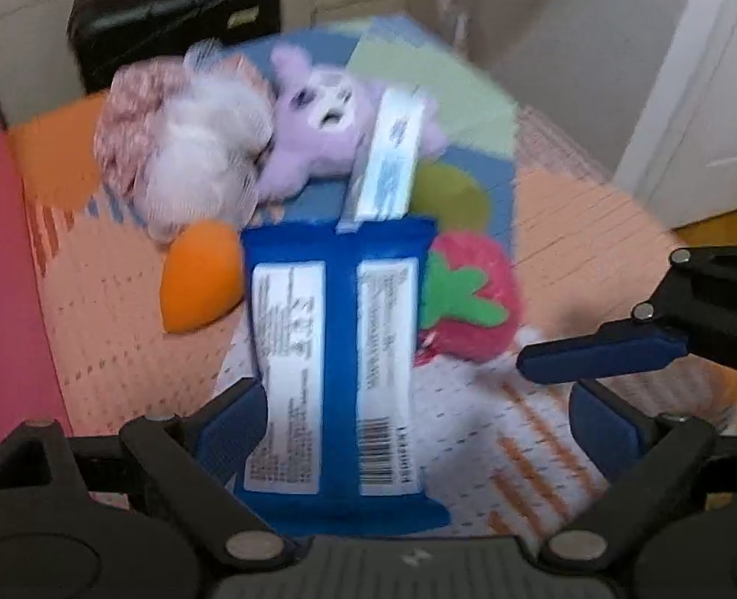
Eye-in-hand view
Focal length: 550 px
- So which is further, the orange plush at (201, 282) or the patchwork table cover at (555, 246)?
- The patchwork table cover
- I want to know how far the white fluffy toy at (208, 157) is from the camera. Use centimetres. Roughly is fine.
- 24 centimetres
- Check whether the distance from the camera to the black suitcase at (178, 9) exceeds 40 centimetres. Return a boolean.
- True
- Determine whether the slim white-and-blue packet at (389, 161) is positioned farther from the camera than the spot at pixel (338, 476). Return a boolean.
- True
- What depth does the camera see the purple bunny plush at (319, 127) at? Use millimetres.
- 277 millimetres
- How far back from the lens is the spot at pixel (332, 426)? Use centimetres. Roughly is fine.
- 20 centimetres
